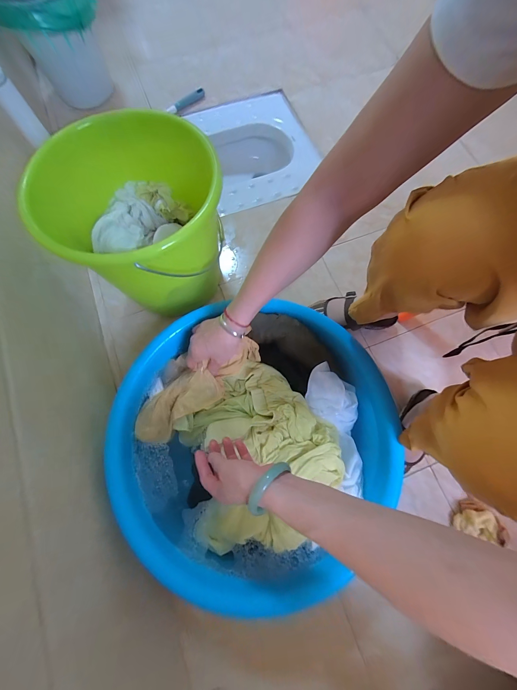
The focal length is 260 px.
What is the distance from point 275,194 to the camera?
802 millimetres

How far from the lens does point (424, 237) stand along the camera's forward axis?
21.7 centimetres

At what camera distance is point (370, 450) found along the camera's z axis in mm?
478

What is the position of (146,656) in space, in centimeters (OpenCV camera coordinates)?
(-20.4, 56.9, 47.9)

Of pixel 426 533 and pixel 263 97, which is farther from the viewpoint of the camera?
pixel 263 97

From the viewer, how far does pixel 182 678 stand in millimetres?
481

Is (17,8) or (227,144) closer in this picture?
(17,8)

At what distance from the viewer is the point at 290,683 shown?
0.49 m

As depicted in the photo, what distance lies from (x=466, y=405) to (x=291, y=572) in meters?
0.38

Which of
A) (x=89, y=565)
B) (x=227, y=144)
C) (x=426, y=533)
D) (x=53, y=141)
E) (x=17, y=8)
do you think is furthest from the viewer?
(x=227, y=144)

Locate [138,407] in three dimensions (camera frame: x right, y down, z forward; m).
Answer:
(-0.223, 0.117, 0.489)

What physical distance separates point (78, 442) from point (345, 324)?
58.4 centimetres

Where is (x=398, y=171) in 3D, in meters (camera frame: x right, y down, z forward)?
(0.136, -0.168, 0.253)

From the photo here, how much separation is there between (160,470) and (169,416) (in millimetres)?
93

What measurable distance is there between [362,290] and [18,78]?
123.6 centimetres

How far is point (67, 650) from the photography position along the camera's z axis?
0.32m

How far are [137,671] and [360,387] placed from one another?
0.64 metres

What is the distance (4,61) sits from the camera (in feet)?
2.54

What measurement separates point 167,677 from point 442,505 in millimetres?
630

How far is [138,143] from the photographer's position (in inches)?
20.29

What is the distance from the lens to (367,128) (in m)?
0.23

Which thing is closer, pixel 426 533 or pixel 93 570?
pixel 426 533

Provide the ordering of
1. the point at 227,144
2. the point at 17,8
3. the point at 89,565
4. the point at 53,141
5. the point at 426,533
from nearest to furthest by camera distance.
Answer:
the point at 426,533 → the point at 89,565 → the point at 53,141 → the point at 17,8 → the point at 227,144
